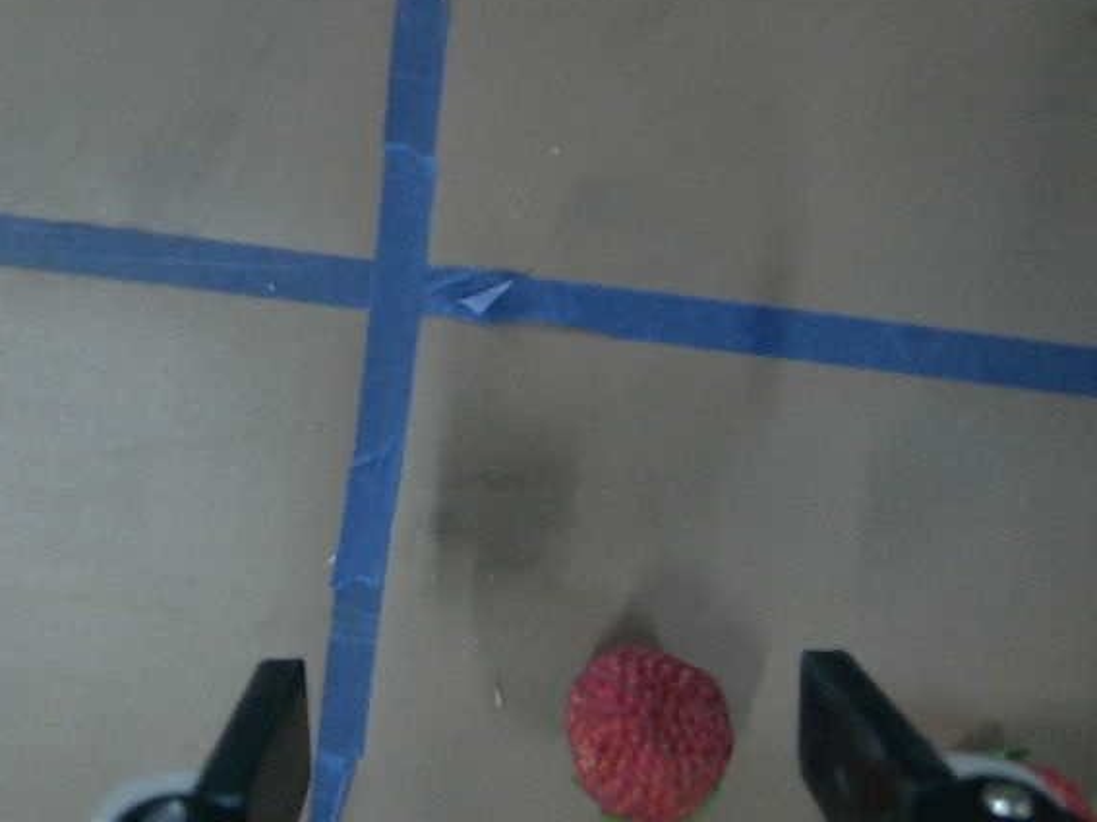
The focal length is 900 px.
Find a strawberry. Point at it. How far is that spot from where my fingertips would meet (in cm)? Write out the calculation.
Where the fingertips would meet: at (548, 683), depth ≈ 16.0 cm
Strawberry: at (647, 714), depth ≈ 16.3 cm
Forward = object depth − fingertip depth = 16.3 − 16.0 = 0.3 cm
Right of the fingertips ≈ 1.8 cm
Down from the fingertips ≈ 0.7 cm
Straight-line distance = √(forward² + right² + down²) = √(0.3² + 1.8² + 0.7²) = 2.0 cm
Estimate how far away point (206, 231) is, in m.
0.172
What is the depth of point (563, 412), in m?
0.179
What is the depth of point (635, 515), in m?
0.183
